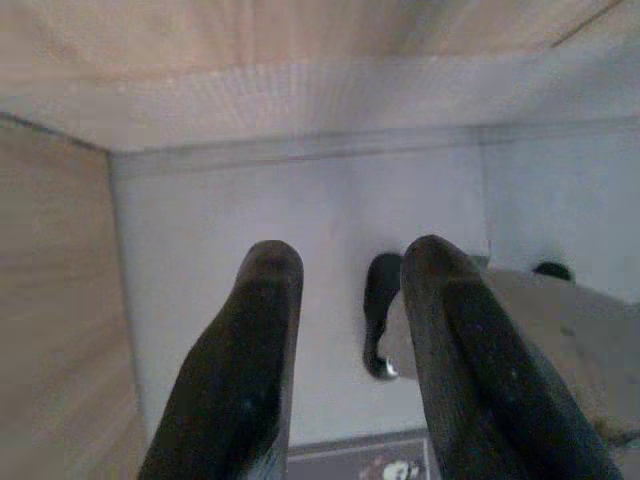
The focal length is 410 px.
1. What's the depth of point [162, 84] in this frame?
I'd estimate 335 mm.
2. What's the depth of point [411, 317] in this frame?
I'd estimate 97 mm.
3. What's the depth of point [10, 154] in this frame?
I'd estimate 386 mm.
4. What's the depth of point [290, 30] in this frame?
I'd estimate 273 mm.
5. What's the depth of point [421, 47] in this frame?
I'd estimate 313 mm.
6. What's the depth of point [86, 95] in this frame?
I'd estimate 344 mm.
